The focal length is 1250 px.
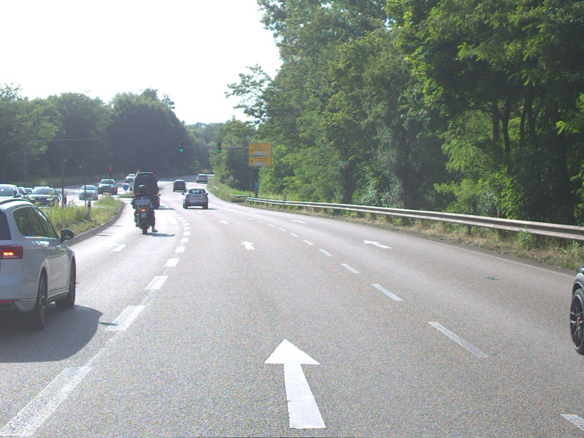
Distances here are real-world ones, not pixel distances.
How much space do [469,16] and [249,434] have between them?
22.6 meters

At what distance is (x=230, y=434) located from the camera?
7.88 meters

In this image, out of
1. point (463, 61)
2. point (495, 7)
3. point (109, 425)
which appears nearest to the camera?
point (109, 425)

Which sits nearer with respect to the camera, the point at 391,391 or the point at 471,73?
the point at 391,391

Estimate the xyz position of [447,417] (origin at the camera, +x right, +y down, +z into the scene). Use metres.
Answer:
(1.06, 1.34, 8.56)

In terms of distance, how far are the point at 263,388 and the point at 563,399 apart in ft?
7.53

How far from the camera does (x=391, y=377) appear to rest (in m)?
10.4

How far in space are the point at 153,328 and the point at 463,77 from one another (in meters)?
24.6

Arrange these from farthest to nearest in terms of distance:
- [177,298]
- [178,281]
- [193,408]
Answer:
1. [178,281]
2. [177,298]
3. [193,408]

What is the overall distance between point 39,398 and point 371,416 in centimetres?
252

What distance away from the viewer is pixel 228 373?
10.6m

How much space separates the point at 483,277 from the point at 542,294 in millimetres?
3563

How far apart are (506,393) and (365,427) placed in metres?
1.83

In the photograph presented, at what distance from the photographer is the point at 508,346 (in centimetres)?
1247

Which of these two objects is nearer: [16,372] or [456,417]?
[456,417]

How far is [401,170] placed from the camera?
60.5 meters

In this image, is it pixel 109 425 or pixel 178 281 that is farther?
pixel 178 281

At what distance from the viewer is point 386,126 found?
6738 centimetres

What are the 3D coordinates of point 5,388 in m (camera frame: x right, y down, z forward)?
(-2.25, 1.32, 9.80)

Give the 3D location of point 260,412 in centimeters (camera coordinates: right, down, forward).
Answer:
(-22, 135, 877)

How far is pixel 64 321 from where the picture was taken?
1481 cm

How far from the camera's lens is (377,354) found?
11887 millimetres

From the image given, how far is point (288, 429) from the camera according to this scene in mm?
8085
